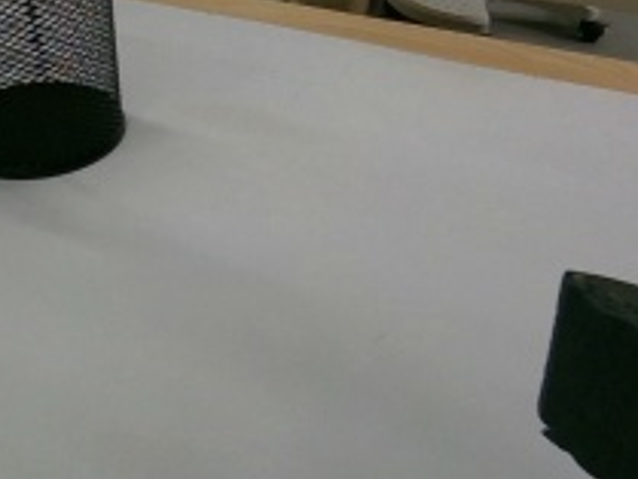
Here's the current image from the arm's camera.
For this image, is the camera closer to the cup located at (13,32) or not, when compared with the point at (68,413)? nope
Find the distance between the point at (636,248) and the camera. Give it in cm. The camera is 27.2cm from the point at (636,248).
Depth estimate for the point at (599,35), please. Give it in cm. Estimated at 203.6cm.
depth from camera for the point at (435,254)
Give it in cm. Close to 25.8cm.
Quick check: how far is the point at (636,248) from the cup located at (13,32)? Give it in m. Somewhere around 0.247m.
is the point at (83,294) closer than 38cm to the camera yep
